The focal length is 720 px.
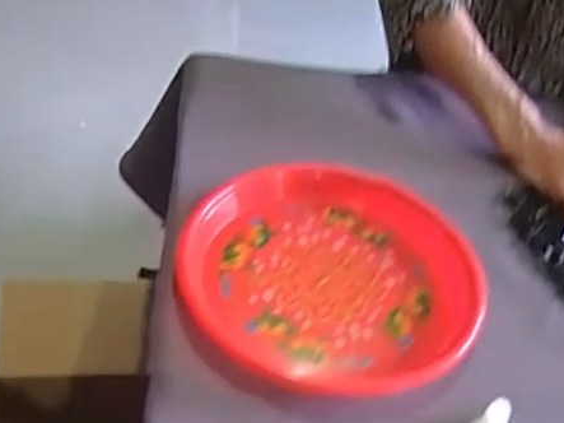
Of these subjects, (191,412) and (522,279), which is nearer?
(191,412)

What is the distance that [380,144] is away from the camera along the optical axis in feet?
2.485

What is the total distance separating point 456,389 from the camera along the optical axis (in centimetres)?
51.3

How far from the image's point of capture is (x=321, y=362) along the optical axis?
1.746 ft

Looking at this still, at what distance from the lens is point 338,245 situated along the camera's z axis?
613 mm

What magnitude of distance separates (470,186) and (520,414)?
0.852 feet

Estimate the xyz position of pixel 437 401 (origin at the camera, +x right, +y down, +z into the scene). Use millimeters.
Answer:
(109, 134, 506)

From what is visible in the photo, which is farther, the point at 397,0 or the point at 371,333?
the point at 397,0

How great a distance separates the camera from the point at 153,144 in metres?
0.893

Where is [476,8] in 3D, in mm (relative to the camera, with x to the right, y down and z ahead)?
(223, -233, 823)

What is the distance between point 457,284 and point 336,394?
0.140 metres

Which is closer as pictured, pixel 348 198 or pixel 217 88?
pixel 348 198

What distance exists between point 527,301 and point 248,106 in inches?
14.01

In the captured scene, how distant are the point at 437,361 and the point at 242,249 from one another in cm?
18.5

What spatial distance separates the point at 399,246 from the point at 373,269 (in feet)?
0.136

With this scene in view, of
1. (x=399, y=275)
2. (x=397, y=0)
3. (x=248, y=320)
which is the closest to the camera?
(x=248, y=320)

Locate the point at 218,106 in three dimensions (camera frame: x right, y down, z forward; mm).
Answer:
(-68, -113, 771)

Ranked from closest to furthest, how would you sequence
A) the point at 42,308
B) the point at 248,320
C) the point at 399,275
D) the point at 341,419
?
the point at 341,419 < the point at 248,320 < the point at 399,275 < the point at 42,308

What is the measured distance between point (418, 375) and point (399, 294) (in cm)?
9.0

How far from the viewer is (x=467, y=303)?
1.804 feet

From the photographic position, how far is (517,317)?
1.898 feet

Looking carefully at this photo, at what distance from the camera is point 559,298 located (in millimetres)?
603

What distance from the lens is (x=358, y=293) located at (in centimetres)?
57.8
